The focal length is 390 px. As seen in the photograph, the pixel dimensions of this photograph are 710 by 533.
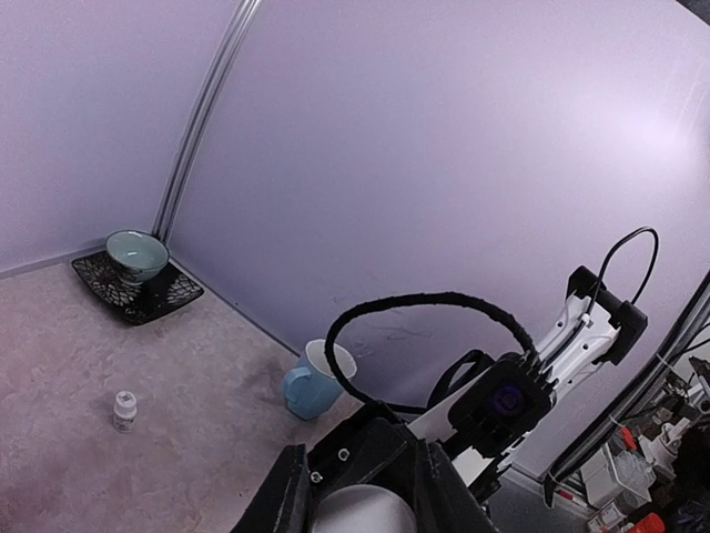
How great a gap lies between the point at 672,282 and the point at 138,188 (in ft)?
3.38

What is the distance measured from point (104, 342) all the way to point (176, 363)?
118 mm

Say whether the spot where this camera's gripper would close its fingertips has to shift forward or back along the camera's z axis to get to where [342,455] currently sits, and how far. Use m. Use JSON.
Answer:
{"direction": "forward", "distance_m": 0.074}

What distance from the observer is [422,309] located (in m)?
0.69

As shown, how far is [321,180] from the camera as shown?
701 millimetres

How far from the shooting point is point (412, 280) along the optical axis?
68.7 centimetres

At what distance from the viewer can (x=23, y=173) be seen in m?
0.44

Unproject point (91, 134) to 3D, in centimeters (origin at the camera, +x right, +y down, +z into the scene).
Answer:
(-45.0, -22.5, 53.5)

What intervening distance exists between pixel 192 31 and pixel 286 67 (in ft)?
0.65

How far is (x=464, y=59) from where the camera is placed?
22.26 inches

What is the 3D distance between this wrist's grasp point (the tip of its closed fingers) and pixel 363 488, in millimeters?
7

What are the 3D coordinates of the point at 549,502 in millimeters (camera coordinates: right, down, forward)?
(387, 470, 621)

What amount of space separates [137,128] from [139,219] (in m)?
0.22

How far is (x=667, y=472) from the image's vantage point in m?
0.86

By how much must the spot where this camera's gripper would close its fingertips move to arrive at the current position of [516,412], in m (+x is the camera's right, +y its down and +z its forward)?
(0.072, 0.016, 0.068)

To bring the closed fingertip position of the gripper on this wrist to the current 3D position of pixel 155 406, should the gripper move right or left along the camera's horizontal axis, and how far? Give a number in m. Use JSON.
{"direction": "left", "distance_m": 0.270}

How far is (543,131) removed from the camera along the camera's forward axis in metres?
0.55

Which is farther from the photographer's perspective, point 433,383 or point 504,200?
point 433,383

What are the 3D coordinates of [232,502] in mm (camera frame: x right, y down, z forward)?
(-148, 281, 396)

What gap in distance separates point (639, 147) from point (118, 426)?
2.792 feet

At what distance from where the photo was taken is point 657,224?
0.52 meters

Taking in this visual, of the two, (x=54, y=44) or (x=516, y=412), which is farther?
(x=54, y=44)

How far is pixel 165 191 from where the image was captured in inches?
31.51

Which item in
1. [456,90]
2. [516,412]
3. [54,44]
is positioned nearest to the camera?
[516,412]

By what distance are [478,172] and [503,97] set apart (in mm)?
133

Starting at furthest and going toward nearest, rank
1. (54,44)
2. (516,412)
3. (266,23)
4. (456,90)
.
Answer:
(266,23) > (456,90) > (54,44) > (516,412)
